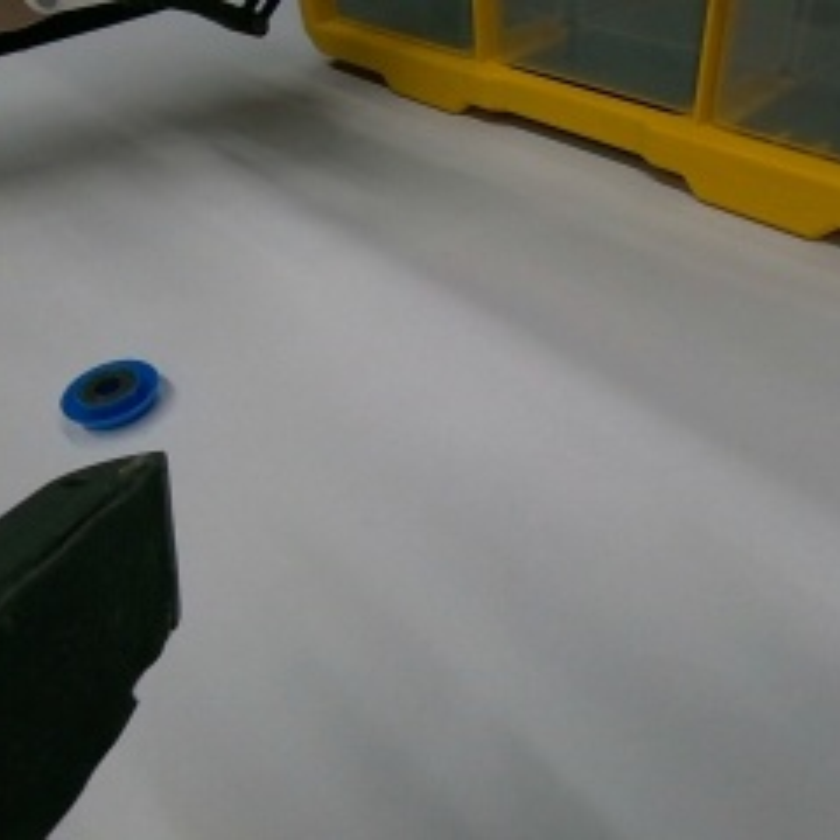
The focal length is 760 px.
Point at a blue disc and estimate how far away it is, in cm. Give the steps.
Position in the image: (110, 393)
Endpoints: (71, 415), (155, 373)
Size in pixels = √((155 - 71)² + (415 - 373)²) = 94 px
True size ≈ 2.7 cm
Depth = focal length × true size / size in pixels = 760 × 2.7 / 94 = 21.8 cm
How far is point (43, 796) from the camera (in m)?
0.064
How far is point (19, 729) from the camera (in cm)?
6.1
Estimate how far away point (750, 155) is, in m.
0.278
